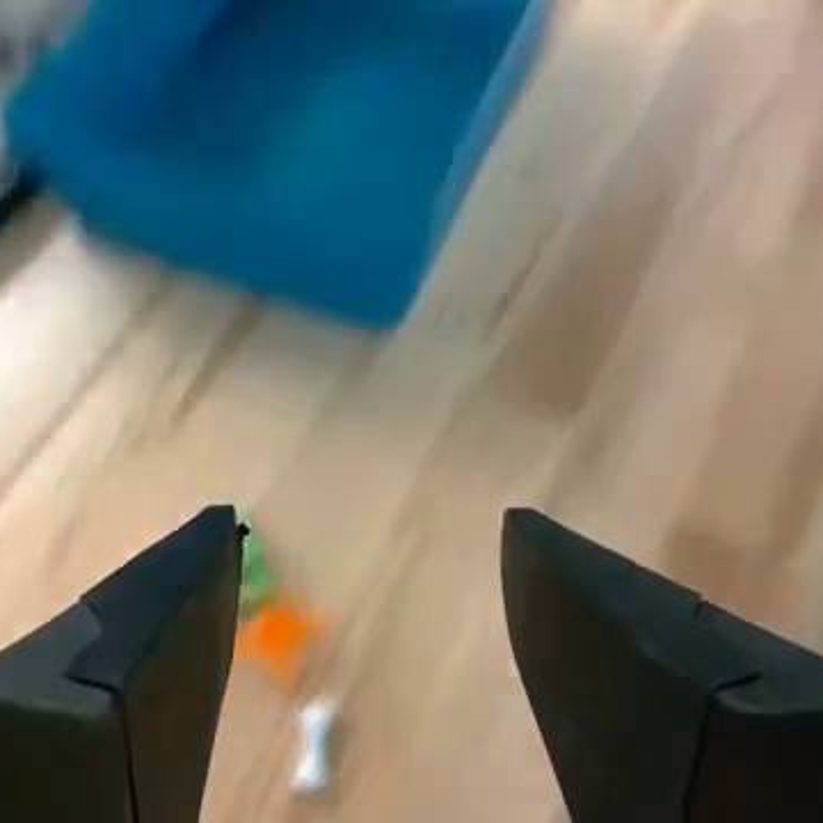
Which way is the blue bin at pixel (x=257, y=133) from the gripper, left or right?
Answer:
Left, no doubt.
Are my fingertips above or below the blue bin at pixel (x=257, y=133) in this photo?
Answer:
The fingertips appear below the blue bin at pixel (x=257, y=133) in the photo.
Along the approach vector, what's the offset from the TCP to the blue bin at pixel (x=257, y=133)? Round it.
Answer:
Still 0.31 m.
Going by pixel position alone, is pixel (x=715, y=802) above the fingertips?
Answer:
No.
